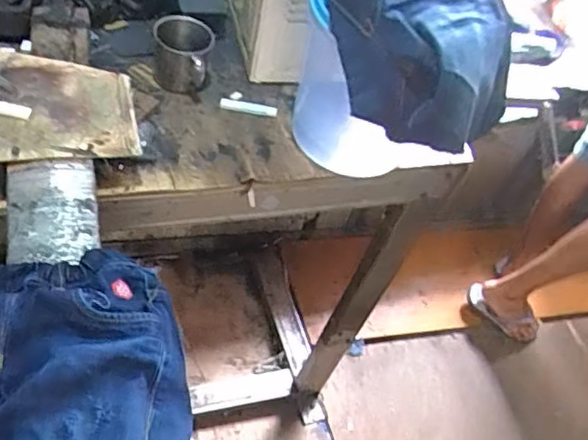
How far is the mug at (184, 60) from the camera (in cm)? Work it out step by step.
Edges: (183, 15), (183, 95)
Real size ≈ 11.5 cm
Size in pixels = 95 − 15 = 80 px
Focal length ≈ 580 px
Distance = focal length × real size / size in pixels = 580 × 11.5 / 80 = 83.4 cm
